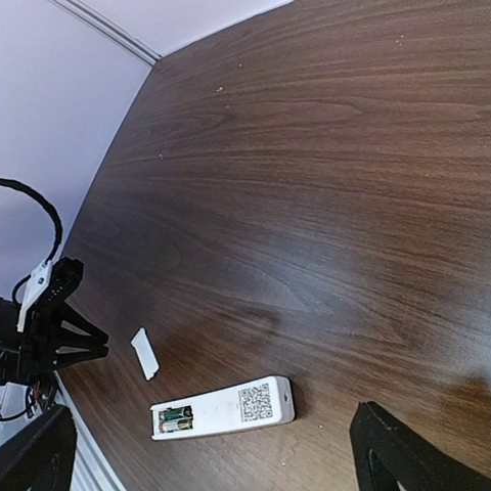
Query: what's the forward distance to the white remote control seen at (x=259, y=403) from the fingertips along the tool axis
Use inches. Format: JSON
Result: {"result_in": 4.1}
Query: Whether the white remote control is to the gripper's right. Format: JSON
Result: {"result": true}
